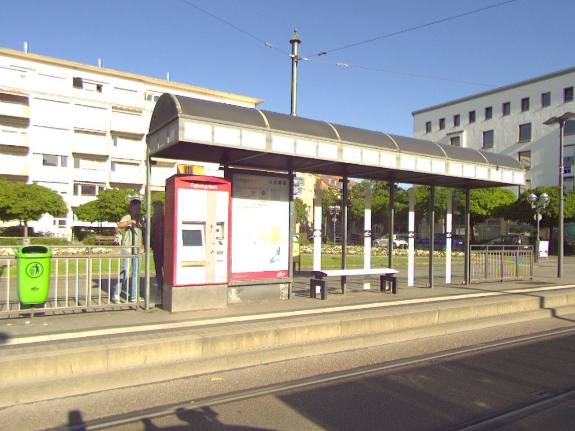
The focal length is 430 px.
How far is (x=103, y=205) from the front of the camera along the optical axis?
33374 mm

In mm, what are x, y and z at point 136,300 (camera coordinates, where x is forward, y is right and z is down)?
(7275, -2609, 1396)

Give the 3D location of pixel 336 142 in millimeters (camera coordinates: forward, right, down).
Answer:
(6898, 754, -1089)

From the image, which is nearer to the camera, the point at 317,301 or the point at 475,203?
the point at 317,301

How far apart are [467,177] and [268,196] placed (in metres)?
4.41

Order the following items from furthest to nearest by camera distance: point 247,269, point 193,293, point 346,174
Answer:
1. point 346,174
2. point 247,269
3. point 193,293

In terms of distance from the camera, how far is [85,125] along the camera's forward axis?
46248 millimetres

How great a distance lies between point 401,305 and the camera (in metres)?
6.72

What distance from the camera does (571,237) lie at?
45993 mm

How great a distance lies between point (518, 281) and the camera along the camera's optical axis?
36.0 ft

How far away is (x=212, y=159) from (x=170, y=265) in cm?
187

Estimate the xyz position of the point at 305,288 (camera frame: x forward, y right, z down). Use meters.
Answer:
(8.70, 0.34, 1.41)

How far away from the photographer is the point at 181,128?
5325 mm

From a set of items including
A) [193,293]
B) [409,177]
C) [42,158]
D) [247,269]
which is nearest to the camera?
[193,293]

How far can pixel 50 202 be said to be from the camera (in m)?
30.2

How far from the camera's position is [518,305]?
326 inches

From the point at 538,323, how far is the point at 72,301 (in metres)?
7.76

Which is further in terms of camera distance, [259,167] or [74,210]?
[74,210]

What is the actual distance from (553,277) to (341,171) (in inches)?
299

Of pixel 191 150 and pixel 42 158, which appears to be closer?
pixel 191 150

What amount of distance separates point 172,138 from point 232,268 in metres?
2.55

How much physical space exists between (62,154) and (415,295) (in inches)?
1968

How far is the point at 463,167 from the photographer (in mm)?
8609
